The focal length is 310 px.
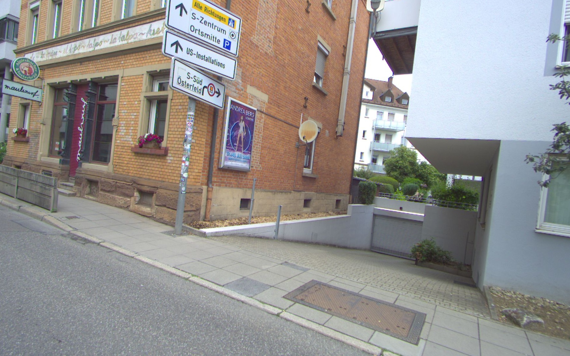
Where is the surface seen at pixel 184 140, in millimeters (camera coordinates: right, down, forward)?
(-2472, -882, 7547)

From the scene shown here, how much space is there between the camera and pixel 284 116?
11041mm

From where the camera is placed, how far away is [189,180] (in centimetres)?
757

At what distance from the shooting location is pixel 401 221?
18.7 metres

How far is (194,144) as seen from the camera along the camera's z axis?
7599mm

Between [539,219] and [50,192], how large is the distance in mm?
10293

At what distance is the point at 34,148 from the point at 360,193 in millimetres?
15486

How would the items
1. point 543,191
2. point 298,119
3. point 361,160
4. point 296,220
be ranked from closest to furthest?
point 543,191 → point 296,220 → point 298,119 → point 361,160

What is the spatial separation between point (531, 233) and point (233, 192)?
6847 mm

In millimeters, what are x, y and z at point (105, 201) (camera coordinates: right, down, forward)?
(-5284, 662, 8974)

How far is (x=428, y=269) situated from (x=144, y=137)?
10878 mm

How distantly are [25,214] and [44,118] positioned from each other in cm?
591

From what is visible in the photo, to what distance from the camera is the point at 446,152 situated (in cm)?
832

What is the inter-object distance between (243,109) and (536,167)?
682cm

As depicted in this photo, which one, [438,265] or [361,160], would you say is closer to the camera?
[438,265]

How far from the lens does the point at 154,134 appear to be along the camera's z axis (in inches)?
338

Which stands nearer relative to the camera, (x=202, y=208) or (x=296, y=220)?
(x=202, y=208)

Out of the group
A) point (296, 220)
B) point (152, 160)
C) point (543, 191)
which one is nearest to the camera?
point (543, 191)

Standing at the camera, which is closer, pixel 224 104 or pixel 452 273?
pixel 224 104

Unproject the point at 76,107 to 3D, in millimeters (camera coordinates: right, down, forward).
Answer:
(-7259, -2369, 10702)

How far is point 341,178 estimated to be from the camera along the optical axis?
16.5m

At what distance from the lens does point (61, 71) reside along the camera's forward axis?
11.0m

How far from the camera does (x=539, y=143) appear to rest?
5658 millimetres
